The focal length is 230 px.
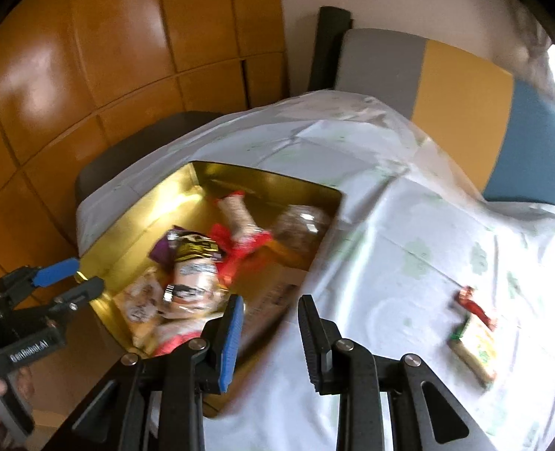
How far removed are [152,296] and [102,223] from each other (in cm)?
27.2

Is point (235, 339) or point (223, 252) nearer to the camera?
point (235, 339)

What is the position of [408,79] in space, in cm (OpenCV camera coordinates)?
(51.1, -57.5, 64.5)

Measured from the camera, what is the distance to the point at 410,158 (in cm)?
59.3

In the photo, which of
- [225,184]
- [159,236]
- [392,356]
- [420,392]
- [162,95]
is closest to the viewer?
[420,392]

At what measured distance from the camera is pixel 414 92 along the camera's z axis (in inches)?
25.81

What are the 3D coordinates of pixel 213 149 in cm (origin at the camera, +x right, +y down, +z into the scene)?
(-14.5, -17.6, 49.2)

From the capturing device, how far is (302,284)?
22.0 centimetres

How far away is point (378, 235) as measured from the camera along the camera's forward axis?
289 millimetres

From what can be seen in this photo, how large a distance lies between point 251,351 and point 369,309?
5.16 inches

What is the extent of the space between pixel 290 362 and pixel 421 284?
185 mm

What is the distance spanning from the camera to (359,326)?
0.21 m

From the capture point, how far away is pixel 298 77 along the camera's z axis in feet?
4.12

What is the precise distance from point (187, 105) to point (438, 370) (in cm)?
120.7

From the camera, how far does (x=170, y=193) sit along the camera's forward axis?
356 mm

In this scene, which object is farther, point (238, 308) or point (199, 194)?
point (199, 194)

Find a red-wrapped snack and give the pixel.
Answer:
(472, 303)

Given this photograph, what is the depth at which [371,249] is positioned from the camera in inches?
10.83

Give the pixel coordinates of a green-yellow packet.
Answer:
(475, 348)
